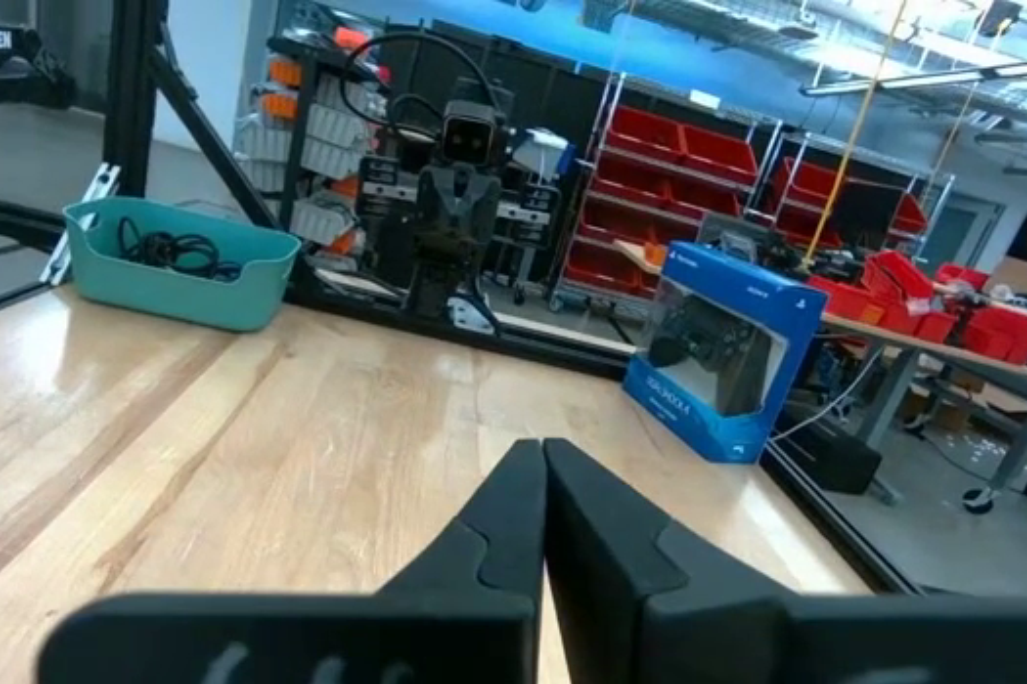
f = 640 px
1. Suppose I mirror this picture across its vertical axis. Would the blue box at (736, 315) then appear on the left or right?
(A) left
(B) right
(A)
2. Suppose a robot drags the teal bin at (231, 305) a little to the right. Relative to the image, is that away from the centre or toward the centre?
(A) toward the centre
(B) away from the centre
(A)
